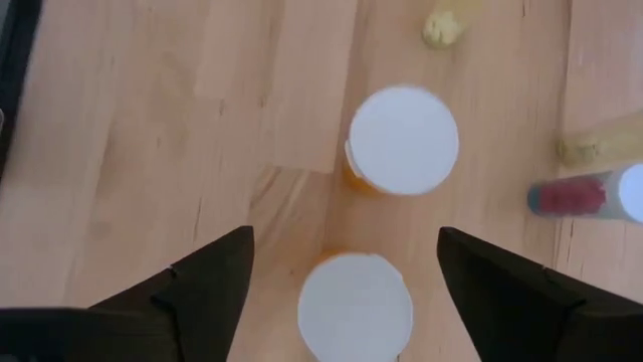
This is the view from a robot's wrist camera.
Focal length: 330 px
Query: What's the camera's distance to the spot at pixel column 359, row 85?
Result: 202 millimeters
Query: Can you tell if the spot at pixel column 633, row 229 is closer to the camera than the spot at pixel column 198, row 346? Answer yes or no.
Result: no
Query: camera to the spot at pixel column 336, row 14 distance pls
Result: 206 millimeters
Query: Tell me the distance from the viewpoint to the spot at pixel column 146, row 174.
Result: 195 millimeters
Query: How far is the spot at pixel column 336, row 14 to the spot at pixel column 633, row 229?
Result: 227 millimeters
